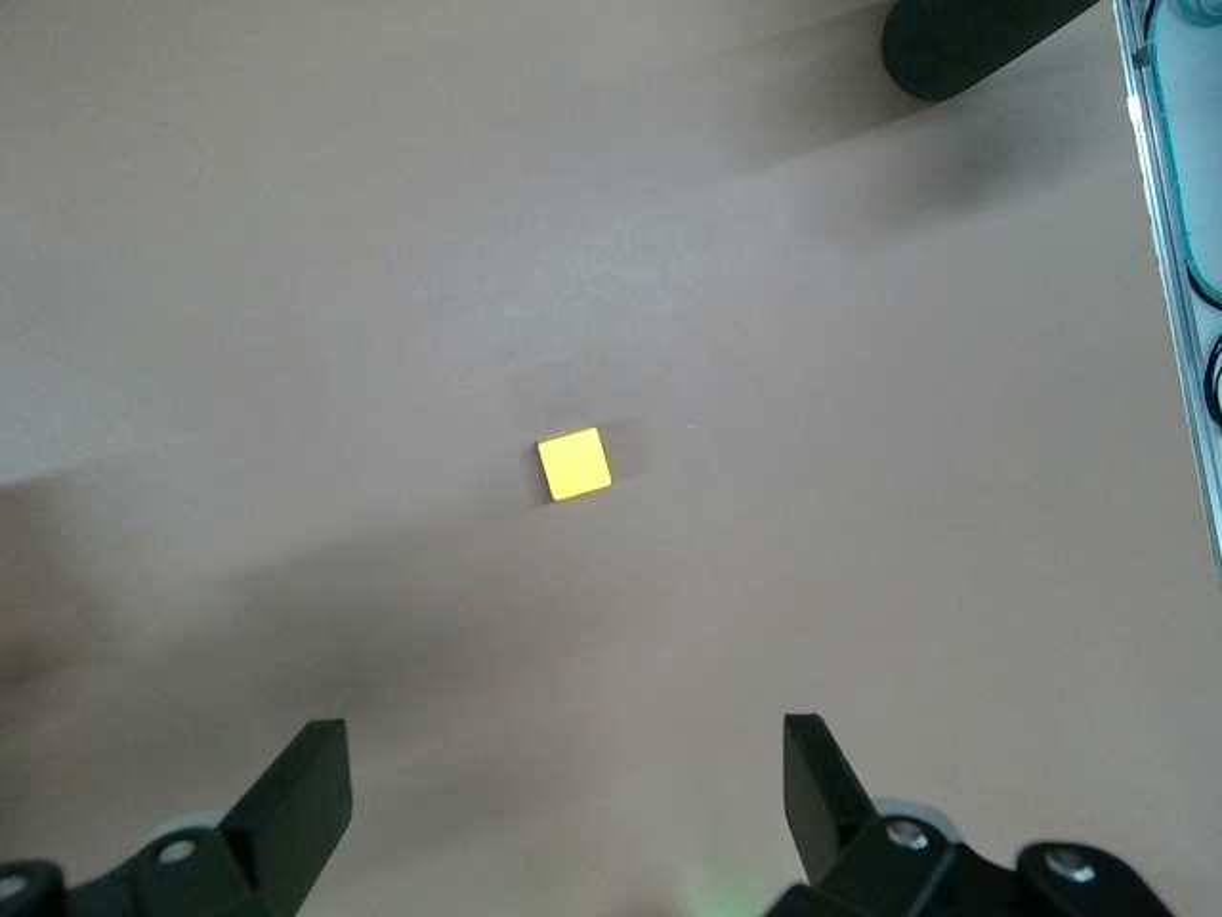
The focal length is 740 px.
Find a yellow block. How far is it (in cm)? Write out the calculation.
Location: (575, 459)
Opposite edges: (565, 432), (583, 493)
Apparent size = √((583 - 565)² + (493 - 432)²) = 64 px
True size ≈ 5.2 cm
Depth = focal length · true size / apparent size = 740 · 5.2 / 64 = 60.1 cm
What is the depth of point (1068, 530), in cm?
71.3
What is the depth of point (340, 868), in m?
0.669
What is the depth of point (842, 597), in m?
0.694
